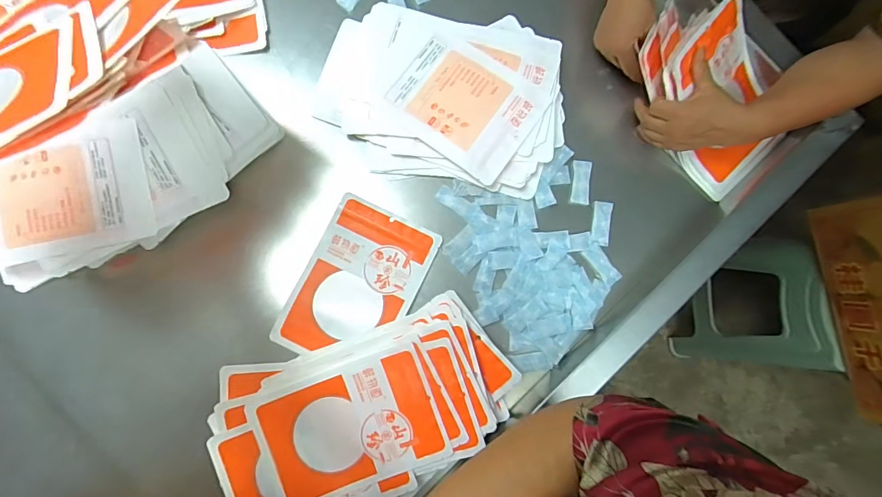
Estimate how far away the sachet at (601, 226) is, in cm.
65.9
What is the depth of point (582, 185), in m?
0.661
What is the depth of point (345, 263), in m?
0.625
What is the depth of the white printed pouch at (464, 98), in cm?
63.4
